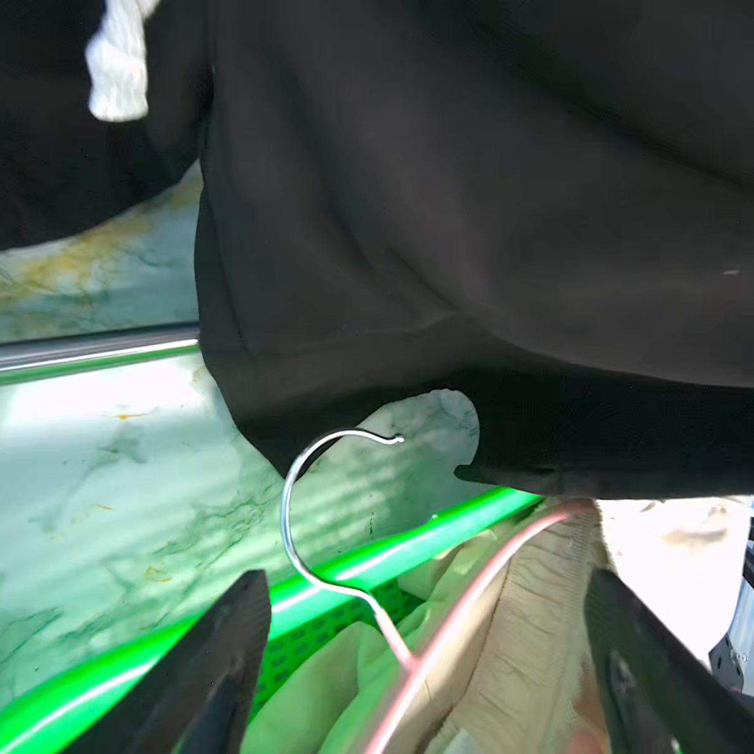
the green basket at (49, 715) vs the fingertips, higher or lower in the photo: lower
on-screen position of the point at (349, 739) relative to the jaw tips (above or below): below
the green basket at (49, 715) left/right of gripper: left
